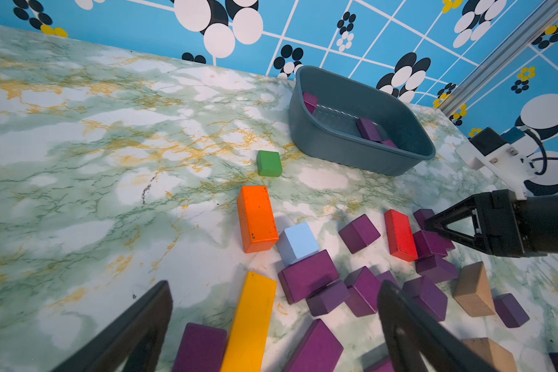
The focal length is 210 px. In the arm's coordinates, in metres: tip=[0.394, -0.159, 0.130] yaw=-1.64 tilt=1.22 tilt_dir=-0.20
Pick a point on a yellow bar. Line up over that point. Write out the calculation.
Yellow bar: pixel (253, 321)
Where the gripper would land: (226, 327)
Offset right in the picture ≈ 0.020 m
Offset up in the picture ≈ 0.003 m
Picture right, in the arm's axes = (cos(yaw), sin(yaw)) = (cos(-1.64), sin(-1.64)) = (-0.069, -0.998)
Picture up, in the arm's axes = (-sin(yaw), cos(yaw)) = (0.998, -0.069)
Move = offset right × picture right + offset up × picture up = 0.020 × (-0.069, -0.998) + 0.003 × (0.998, -0.069) = (0.002, -0.020) m
Goal = tip + move = (0.394, -0.159) + (0.002, -0.020) = (0.396, -0.179) m
Length of the move = √(0.002² + (-0.020)²) = 0.02010 m
Lined up before the move (within 0.02 m)? 0.02010 ≥ 0.02, so no
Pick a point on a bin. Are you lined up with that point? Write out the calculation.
Bin: pixel (335, 144)
Where the gripper would land: (226, 327)
Offset right in the picture ≈ 0.120 m
Offset up in the picture ≈ 0.202 m
Picture right, in the arm's axes = (cos(yaw), sin(yaw)) = (cos(-1.64), sin(-1.64)) = (-0.069, -0.998)
Picture up, in the arm's axes = (-sin(yaw), cos(yaw)) = (0.998, -0.069)
Move = offset right × picture right + offset up × picture up = 0.120 × (-0.069, -0.998) + 0.202 × (0.998, -0.069) = (0.193, -0.134) m
Goal = tip + move = (0.394, -0.159) + (0.193, -0.134) = (0.587, -0.293) m
Length of the move = √(0.193² + (-0.134)²) = 0.235 m
Lined up (within 0.02 m)? 0.235 ≥ 0.02, so no
